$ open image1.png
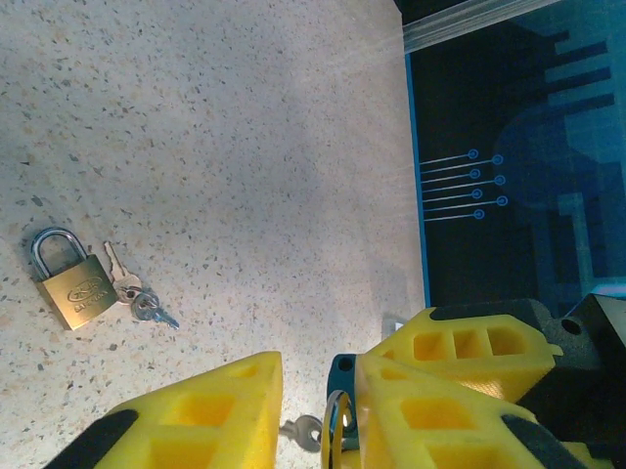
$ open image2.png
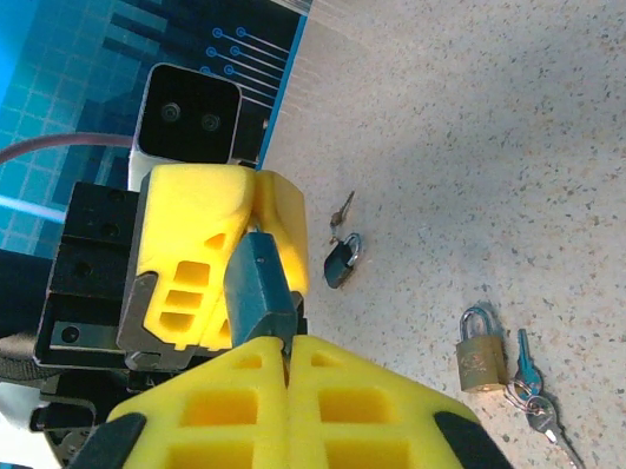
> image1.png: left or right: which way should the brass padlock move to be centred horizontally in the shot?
right
